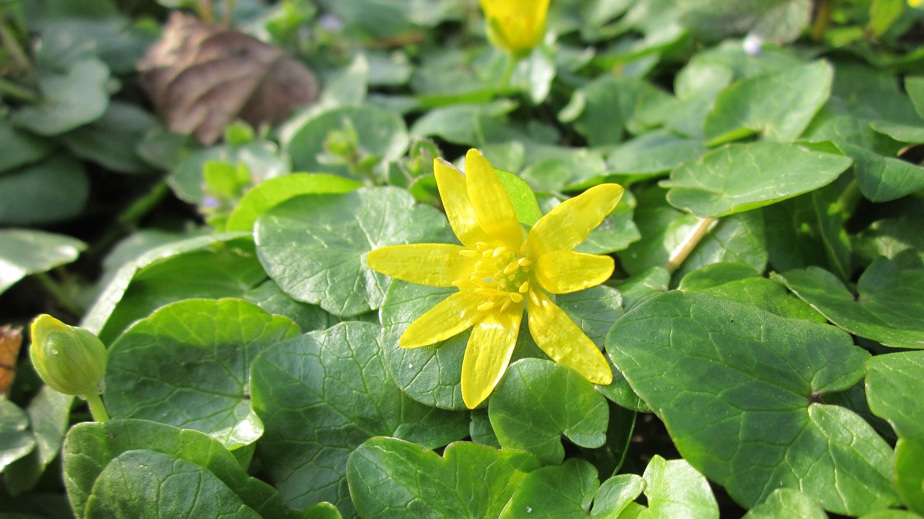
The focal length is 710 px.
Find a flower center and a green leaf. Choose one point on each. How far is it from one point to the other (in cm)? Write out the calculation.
Flower center: at (498, 274), depth ≈ 9.2 cm
Green leaf: at (756, 399), depth ≈ 8.0 cm
Difference across the image ≈ 3.2 cm
Depth difference = 9.2 - 8.0 = 1.2 cm
Distance = √(difference across the image² + depth difference²) = √(3.2² + 1.2²) = 3.4 cm
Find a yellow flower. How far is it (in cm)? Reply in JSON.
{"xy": [503, 275], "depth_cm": 9.2}
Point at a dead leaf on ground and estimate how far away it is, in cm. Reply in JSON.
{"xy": [221, 79], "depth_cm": 17.2}
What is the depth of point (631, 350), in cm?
8.4
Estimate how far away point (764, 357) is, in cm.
8.3
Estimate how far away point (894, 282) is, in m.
0.10
